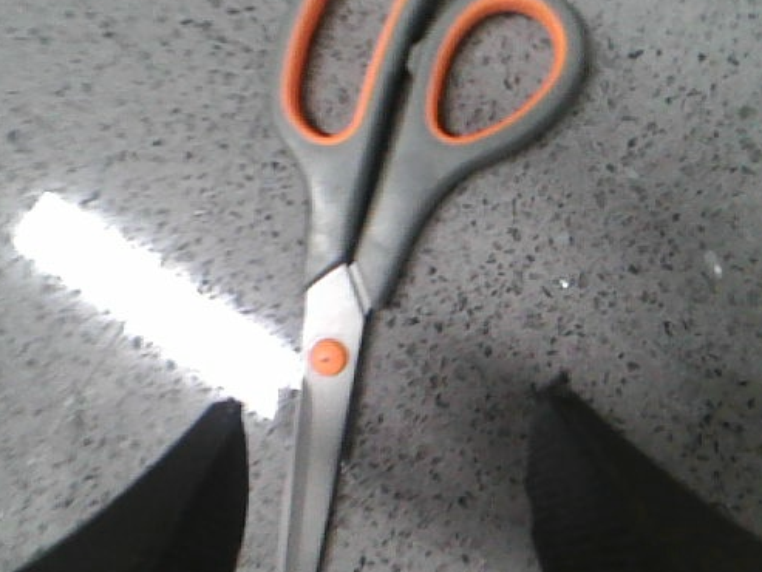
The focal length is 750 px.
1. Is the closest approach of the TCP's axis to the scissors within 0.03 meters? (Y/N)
Y
